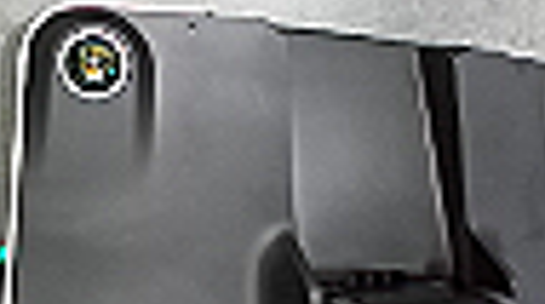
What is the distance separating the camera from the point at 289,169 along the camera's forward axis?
1.514 ft

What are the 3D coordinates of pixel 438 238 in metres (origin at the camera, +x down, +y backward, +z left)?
(0.089, -0.556, -0.171)

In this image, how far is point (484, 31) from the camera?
3.159 ft

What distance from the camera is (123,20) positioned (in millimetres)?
418

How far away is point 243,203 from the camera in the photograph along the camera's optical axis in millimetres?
440

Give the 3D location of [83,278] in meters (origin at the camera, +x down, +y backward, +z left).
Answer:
(0.096, -0.389, 0.144)

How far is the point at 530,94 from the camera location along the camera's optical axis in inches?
23.58

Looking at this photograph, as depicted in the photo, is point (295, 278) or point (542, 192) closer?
point (295, 278)

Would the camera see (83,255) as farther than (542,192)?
No

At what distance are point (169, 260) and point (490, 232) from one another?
334 mm

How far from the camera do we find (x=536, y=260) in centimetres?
57.2

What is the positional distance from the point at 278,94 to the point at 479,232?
0.254 meters

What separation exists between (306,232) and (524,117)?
28.6cm

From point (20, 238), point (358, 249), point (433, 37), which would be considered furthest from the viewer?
point (433, 37)

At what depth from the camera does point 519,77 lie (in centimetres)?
59.6

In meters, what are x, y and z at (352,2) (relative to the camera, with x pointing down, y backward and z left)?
(-0.241, -0.844, -0.128)

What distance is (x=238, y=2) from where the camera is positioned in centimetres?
75.6

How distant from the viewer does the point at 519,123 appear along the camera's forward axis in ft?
1.924

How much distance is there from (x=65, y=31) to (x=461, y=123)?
39.7 centimetres

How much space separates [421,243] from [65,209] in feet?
1.157

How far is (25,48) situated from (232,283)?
0.815ft

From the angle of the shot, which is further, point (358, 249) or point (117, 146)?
point (358, 249)

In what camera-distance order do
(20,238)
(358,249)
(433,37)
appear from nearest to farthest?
(20,238), (358,249), (433,37)
